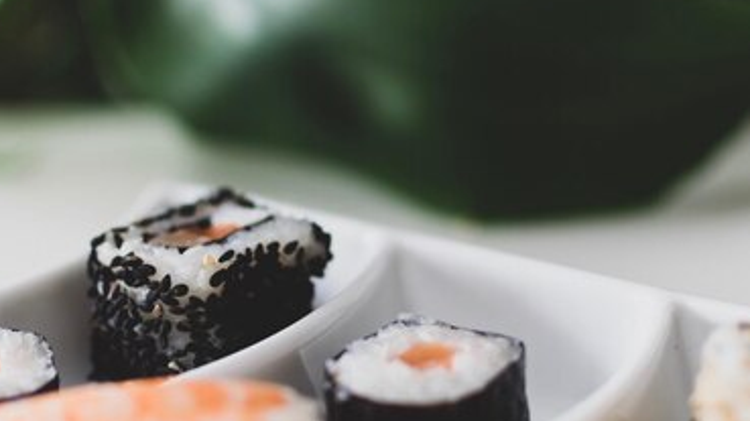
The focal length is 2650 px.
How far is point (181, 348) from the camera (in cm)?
40.7
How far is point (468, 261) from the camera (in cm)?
41.4
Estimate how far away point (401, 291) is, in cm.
42.5
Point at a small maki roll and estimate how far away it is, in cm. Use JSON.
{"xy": [198, 283], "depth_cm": 40.6}
